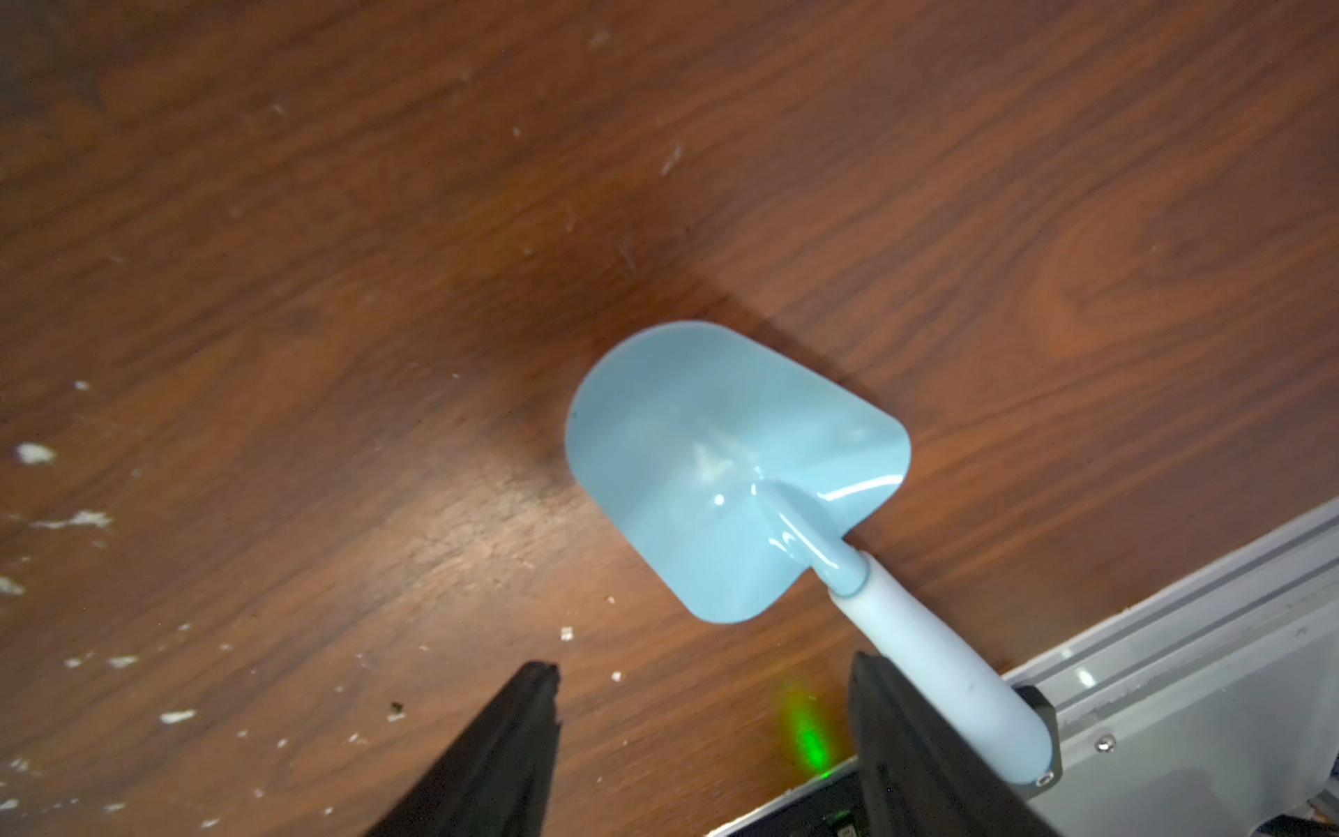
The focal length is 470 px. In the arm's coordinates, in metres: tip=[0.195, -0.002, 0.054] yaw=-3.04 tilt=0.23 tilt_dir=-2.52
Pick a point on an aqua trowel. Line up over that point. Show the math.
Aqua trowel: at (732, 460)
Spot straight below the gripper: (667, 573)
Gap right in the picture ~ 0.017 m
Gap up in the picture ~ 0.029 m
Picture right, in the arm's axes = (cos(yaw), sin(yaw)) = (cos(-3.04), sin(-3.04)) = (-0.995, -0.101)
Picture up, in the arm's axes = (-sin(yaw), cos(yaw)) = (0.101, -0.995)
Move = gap right * picture right + gap up * picture up = 0.017 * (-0.995, -0.101) + 0.029 * (0.101, -0.995) = (-0.014, -0.031) m
New position = tip + move = (0.195, -0.002) + (-0.014, -0.031) = (0.181, -0.033) m
Length of the move = sqrt((-0.014)**2 + (-0.031)**2) = 0.034 m
Lined up already (within 0.02 m)? 0.034 >= 0.02, so no
